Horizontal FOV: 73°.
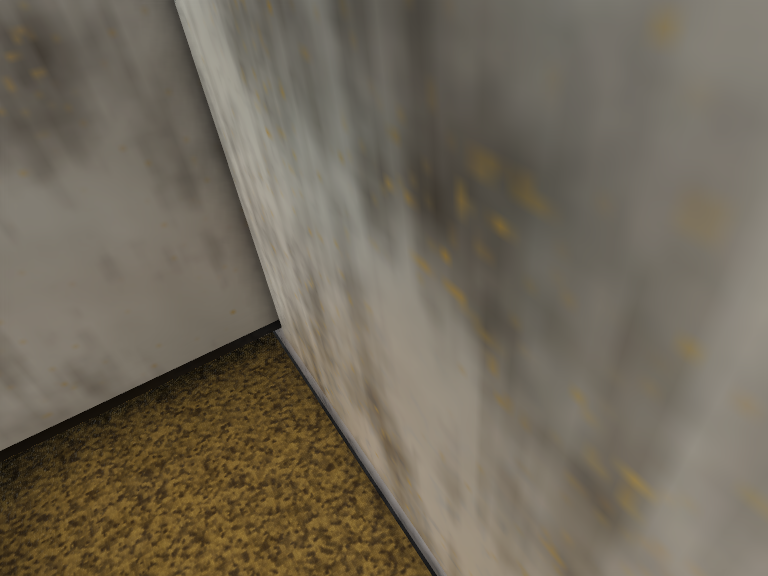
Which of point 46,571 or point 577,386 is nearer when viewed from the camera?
point 577,386

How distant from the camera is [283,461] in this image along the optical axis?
83.7 centimetres

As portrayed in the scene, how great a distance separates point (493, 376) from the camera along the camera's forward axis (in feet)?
0.951

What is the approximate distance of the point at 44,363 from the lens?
0.726m

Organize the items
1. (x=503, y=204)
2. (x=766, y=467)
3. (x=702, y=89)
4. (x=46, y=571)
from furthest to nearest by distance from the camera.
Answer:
(x=46, y=571) → (x=503, y=204) → (x=766, y=467) → (x=702, y=89)

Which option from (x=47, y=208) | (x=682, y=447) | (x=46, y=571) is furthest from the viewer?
(x=46, y=571)

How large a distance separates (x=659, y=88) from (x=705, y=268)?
5.2 cm

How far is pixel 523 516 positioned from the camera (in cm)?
33.7

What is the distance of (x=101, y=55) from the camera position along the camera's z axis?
1.882 feet

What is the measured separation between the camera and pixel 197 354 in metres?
0.859

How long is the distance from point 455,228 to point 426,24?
0.305 ft

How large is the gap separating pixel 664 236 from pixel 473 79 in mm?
93

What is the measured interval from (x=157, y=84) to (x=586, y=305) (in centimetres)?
60.1

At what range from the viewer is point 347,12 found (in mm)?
261

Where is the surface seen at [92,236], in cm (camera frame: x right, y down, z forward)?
(-37.8, -6.7, 67.0)

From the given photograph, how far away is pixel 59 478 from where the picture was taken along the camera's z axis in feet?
2.810

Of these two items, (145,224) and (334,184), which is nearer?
(334,184)

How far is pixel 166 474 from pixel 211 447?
7.8 centimetres

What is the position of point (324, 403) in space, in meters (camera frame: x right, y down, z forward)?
(-0.108, 0.209, 0.934)

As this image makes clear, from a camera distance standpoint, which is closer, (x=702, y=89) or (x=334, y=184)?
(x=702, y=89)

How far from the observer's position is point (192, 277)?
2.555 ft

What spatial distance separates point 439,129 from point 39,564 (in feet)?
2.879

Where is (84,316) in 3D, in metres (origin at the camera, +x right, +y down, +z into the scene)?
(-0.418, 0.040, 0.721)
